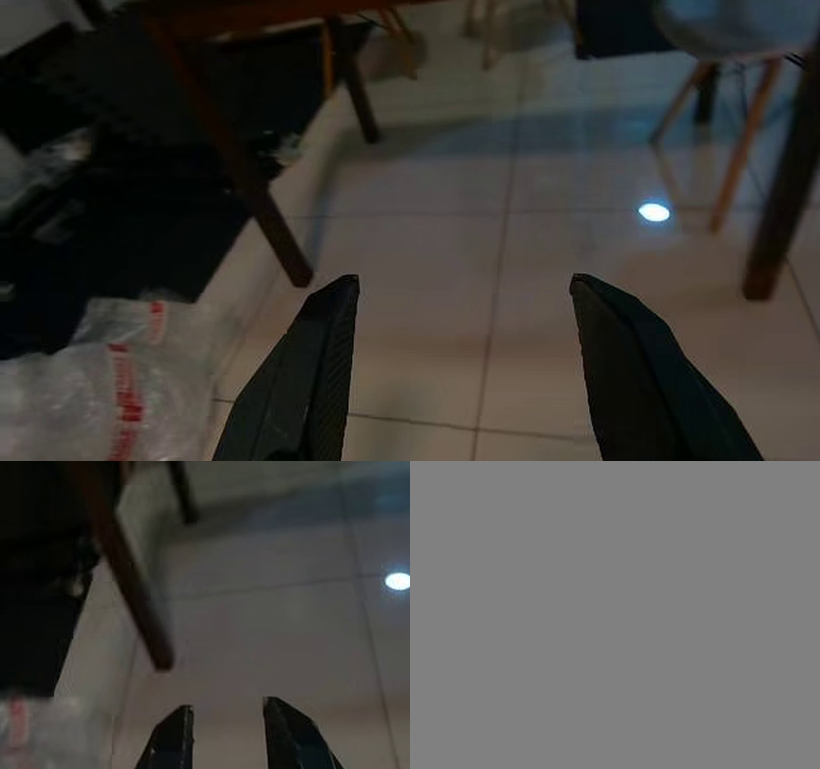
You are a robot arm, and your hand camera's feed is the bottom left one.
The spot at pixel (128, 657) or the table leg near (110, 549): which one is farther away from the camera? Format: JSON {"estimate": "spot at pixel (128, 657)"}
The spot at pixel (177, 745) or the spot at pixel (139, 578): which one is farther away from the camera? Format: JSON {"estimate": "spot at pixel (139, 578)"}
The spot at pixel (382, 722) or the spot at pixel (404, 636): which one is farther away from the camera? Format: JSON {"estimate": "spot at pixel (404, 636)"}
Work out how far the spot at pixel (361, 664) is from the camera's viewpoint. (Unit: cm) No need to be exact. Format: JSON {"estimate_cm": 100}
What is the Euclidean distance between the spot at pixel (404, 636) and the spot at pixel (361, 664) in cm? No need to be exact. Format: JSON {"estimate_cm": 12}
Estimate the distance that separates the table leg near (110, 549) and the spot at pixel (139, 578). (Unit: cm) No need to be exact. Format: JSON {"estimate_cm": 9}
